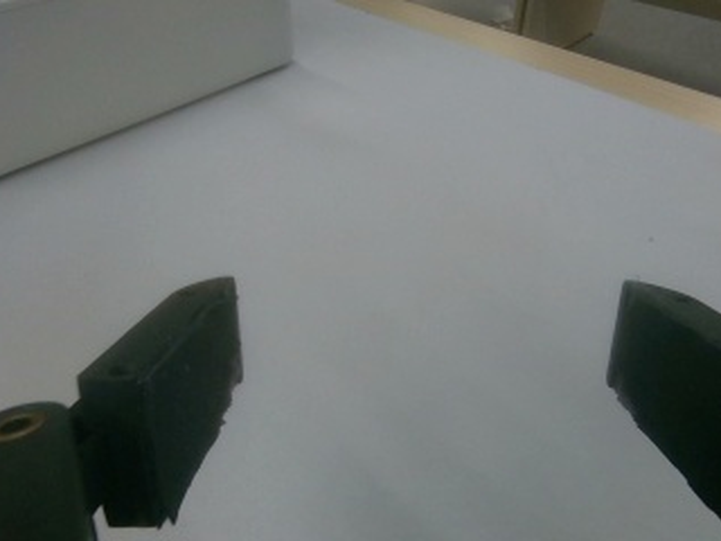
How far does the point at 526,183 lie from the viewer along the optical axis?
291mm

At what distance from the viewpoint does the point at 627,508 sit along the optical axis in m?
0.164

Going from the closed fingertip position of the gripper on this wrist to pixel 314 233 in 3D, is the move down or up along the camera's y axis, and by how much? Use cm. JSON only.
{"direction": "up", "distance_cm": 2.7}

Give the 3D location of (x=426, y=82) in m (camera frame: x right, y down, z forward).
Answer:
(0.053, -0.148, 0.384)

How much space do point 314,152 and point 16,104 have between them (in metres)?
0.178

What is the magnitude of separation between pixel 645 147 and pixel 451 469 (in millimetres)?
253

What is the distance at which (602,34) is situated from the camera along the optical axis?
206.7 cm

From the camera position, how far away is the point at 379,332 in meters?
0.223

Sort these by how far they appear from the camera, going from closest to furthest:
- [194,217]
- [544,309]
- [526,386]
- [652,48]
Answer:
[526,386] → [544,309] → [194,217] → [652,48]

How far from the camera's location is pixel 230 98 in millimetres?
378

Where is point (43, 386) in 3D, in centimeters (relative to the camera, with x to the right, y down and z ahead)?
(-13.5, 5.0, 21.4)

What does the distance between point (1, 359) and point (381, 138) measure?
0.243m

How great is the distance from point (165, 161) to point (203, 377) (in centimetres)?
27.9

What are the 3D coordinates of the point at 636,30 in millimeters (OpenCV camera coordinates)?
(1204, -1047, 2071)

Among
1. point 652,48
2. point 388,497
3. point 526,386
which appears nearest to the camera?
point 388,497

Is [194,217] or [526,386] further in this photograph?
[194,217]

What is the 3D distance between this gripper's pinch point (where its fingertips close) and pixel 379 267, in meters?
0.139

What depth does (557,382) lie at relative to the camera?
0.655 feet

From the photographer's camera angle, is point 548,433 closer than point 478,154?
Yes

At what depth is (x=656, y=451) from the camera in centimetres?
17.6

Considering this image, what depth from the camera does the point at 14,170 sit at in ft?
1.067

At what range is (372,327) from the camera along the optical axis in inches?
8.86

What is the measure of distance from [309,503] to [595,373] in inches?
4.97

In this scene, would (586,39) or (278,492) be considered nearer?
(278,492)

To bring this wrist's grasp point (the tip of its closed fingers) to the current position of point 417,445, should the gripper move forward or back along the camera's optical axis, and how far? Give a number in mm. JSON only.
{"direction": "forward", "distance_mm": 74}

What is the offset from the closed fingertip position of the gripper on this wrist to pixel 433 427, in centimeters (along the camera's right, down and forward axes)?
(1.5, 5.5, 7.8)

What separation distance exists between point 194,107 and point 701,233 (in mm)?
344
